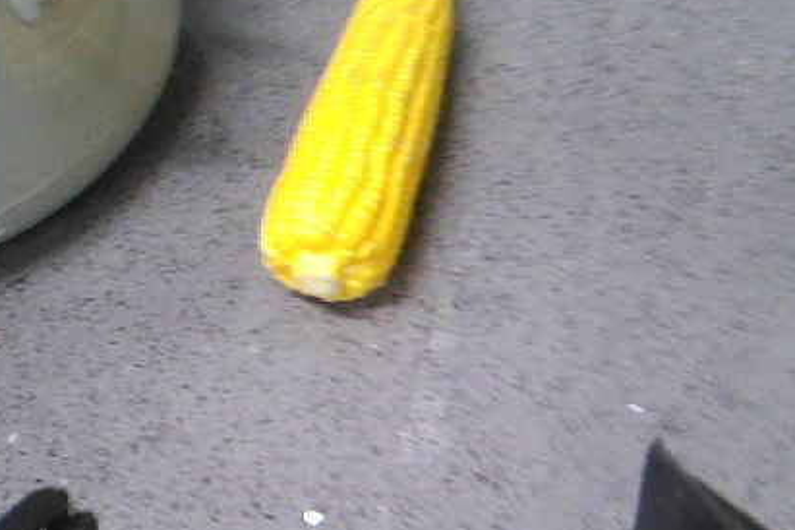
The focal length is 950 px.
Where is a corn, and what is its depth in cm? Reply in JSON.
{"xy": [339, 209], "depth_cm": 32.2}
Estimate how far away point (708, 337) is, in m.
0.328
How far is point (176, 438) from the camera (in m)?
0.334
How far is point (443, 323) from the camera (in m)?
0.346
